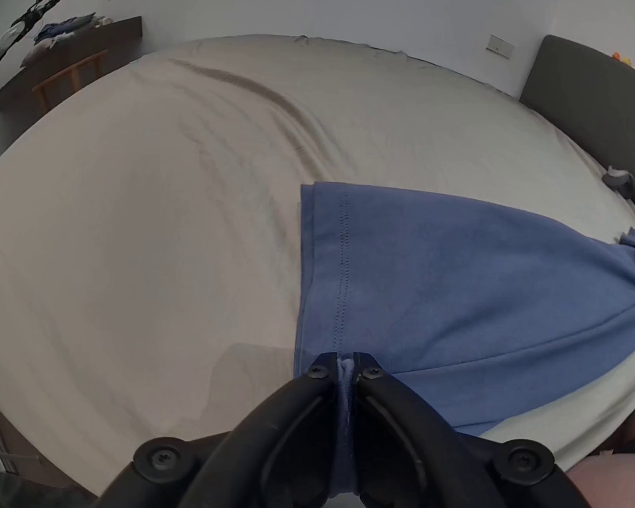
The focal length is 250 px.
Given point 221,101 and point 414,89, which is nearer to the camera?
point 221,101

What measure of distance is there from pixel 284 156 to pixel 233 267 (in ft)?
0.399

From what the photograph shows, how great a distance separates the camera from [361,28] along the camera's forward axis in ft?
2.901

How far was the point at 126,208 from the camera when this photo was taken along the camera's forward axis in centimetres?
16.7

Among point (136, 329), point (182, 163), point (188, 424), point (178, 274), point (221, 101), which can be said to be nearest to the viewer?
point (188, 424)

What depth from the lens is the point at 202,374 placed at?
109mm

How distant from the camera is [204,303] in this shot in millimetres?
132

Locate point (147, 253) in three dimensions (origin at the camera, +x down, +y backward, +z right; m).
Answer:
(0.000, -0.145, -0.114)

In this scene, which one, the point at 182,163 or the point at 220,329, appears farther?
the point at 182,163

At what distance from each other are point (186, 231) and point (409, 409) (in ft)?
0.536

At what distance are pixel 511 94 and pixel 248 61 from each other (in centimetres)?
148.3

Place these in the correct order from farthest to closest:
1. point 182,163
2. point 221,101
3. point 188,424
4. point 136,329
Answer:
point 221,101
point 182,163
point 136,329
point 188,424

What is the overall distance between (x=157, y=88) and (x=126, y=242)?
0.416 metres

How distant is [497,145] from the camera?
1.073 ft

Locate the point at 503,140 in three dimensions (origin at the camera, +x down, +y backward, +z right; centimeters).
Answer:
(-21.5, -35.4, 34.6)

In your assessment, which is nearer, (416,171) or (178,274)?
(178,274)

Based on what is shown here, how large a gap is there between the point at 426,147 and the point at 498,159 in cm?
13.3

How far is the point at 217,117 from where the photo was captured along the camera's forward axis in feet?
0.872

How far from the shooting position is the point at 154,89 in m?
0.358

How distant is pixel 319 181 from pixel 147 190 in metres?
0.148

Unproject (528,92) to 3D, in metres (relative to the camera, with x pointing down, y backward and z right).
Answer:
(-0.927, -0.884, 1.176)

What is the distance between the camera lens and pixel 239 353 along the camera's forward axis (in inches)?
4.66

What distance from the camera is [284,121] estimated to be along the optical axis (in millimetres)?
263
